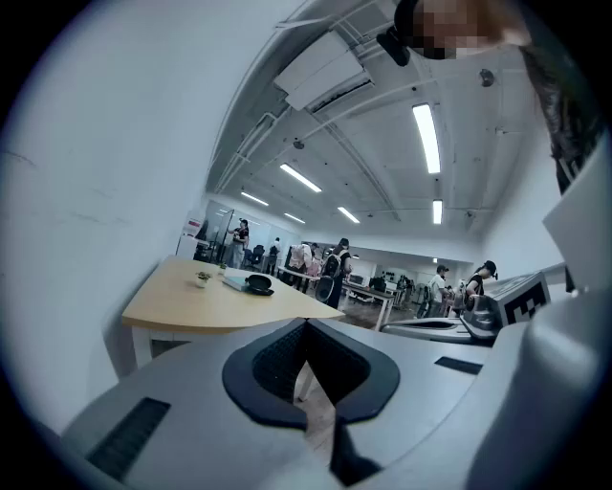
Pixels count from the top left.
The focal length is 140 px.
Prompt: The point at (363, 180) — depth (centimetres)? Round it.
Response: About 363 centimetres.

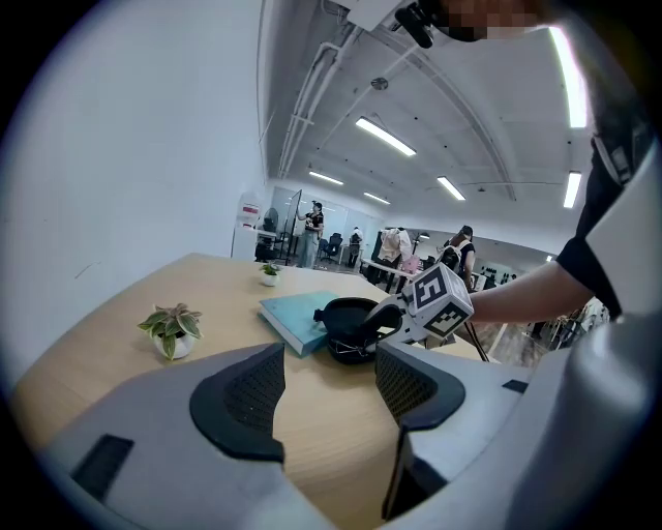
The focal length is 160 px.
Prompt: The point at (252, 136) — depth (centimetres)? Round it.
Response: About 141 centimetres.

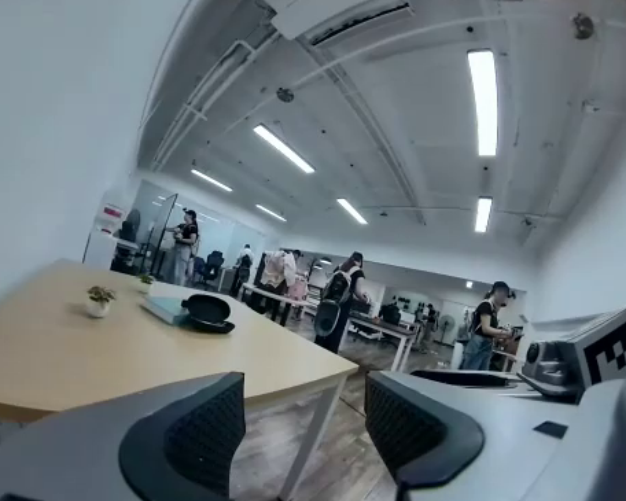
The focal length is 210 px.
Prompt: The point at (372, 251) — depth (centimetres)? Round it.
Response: About 540 centimetres.

